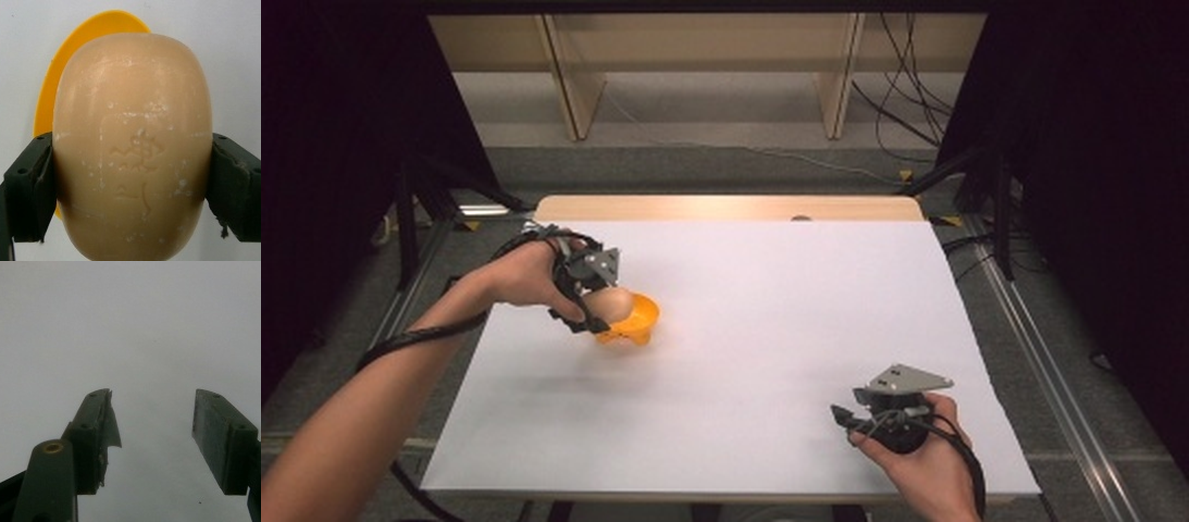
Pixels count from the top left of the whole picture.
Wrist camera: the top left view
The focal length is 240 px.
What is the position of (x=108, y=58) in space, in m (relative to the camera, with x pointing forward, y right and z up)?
(0.074, -0.007, 0.023)

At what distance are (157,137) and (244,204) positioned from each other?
0.105 feet

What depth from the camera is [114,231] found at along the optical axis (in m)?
0.077

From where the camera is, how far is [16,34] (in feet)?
0.641

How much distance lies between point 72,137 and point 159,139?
28 millimetres

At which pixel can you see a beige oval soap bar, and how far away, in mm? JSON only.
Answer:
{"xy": [131, 147], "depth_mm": 72}

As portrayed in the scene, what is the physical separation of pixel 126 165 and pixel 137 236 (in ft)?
0.081

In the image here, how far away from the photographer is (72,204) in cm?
8.0

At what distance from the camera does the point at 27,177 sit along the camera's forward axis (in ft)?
0.214

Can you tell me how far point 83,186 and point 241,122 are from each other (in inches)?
5.88

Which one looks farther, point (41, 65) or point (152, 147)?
point (41, 65)

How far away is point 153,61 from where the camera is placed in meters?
0.075

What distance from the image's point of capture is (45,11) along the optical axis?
0.193 meters

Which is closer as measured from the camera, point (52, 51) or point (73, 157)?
point (73, 157)

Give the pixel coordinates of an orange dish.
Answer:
[57, 82]

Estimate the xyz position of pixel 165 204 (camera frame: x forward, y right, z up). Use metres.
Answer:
(0.078, 0.011, -0.024)

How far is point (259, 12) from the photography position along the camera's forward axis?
0.602ft

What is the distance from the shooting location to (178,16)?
0.613 feet
